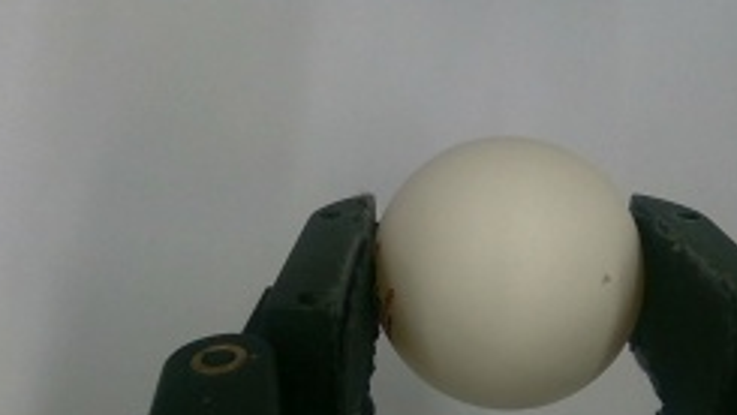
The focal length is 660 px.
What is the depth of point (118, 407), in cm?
16.6
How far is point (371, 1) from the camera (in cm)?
18.9
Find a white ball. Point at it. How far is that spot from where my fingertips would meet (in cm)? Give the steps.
Where the fingertips would meet: pixel (501, 250), depth ~ 11.4 cm
White ball: pixel (509, 263), depth ~ 7.5 cm
Ahead = object depth - fingertip depth = 7.5 - 11.4 = -3.9 cm
Right of the fingertips ~ -0.2 cm
Down from the fingertips ~ -0.1 cm
Straight-line distance = sqrt(ahead**2 + right**2 + down**2) = sqrt((-3.9)**2 + (-0.2)**2 + (-0.1)**2) = 3.9 cm
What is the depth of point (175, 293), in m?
0.172
